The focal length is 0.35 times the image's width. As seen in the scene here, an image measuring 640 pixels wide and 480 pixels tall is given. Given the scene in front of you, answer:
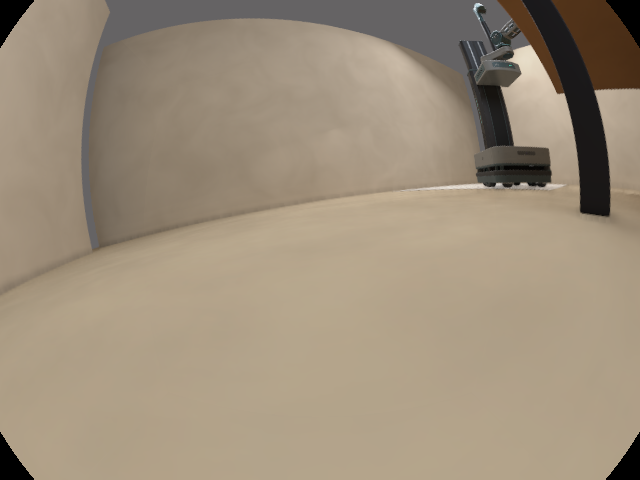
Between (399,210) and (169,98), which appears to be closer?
(399,210)

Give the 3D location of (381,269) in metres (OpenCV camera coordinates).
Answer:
(0.043, 0.021, 0.154)

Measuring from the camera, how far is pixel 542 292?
73 millimetres

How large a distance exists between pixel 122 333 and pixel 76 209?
55.30 inches

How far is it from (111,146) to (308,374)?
205.1 cm

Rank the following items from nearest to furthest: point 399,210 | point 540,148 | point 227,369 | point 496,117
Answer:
point 227,369 → point 399,210 → point 540,148 → point 496,117

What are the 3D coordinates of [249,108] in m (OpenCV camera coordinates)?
(-0.553, -1.031, 1.496)

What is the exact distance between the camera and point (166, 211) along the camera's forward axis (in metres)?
1.372

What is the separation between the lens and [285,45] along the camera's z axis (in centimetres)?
149.0

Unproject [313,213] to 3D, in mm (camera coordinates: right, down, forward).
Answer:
(-20, -82, 689)

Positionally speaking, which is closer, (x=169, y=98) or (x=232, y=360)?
(x=232, y=360)

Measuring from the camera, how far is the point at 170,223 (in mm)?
1397

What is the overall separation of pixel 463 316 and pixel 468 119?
3859 mm

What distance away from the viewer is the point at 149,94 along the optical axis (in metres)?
1.141

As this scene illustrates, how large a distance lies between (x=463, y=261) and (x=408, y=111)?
2594 millimetres

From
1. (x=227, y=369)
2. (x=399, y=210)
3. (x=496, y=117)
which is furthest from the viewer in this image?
(x=496, y=117)

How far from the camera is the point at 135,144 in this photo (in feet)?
3.881

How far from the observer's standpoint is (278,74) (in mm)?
1527

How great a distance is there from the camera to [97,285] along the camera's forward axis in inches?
7.68

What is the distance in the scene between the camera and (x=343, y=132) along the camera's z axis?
6.015 feet

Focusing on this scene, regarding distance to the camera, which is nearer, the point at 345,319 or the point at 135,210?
the point at 345,319

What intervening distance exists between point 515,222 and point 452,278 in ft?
0.683

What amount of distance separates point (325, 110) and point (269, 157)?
0.669 meters
